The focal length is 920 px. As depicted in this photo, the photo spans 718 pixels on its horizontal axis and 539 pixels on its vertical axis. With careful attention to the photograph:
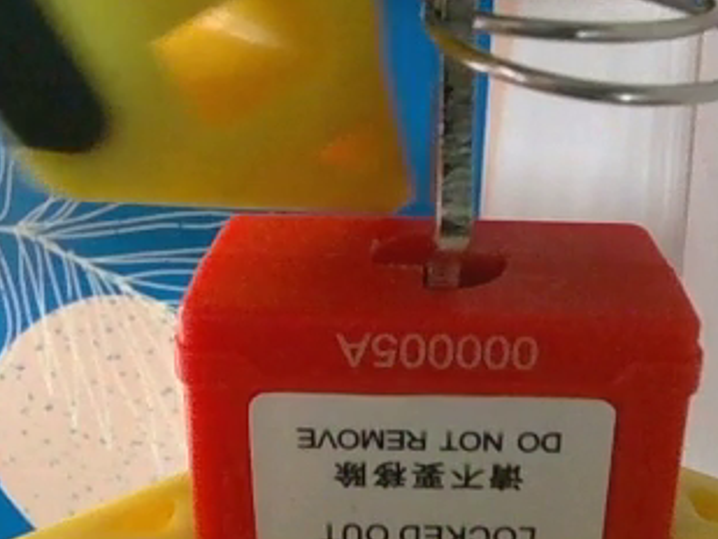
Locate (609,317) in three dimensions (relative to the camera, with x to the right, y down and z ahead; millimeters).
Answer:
(18, 3, 66)

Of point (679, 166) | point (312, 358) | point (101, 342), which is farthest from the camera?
point (101, 342)

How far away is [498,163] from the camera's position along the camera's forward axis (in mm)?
566

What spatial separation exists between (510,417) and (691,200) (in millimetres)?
507

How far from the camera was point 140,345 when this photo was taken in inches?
23.57

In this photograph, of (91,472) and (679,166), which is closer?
(679,166)

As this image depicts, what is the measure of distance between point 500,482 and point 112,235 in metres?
0.540

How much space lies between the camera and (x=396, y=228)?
0.077 meters

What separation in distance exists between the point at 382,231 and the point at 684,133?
0.520m

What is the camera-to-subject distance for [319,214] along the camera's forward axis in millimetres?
82

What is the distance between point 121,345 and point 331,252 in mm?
545

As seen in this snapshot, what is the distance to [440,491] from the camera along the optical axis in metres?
0.070

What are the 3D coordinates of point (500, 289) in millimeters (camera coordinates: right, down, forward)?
(11, 1, 70)

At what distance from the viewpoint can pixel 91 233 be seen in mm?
582

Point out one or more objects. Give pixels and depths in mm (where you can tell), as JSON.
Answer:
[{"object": "red lock", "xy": [440, 486], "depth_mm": 70}, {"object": "key", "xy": [456, 124], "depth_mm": 71}, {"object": "wire ring", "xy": [605, 45]}]

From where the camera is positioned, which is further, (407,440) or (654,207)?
(654,207)

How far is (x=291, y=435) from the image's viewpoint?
0.228 feet

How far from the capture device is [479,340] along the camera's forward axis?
66 millimetres
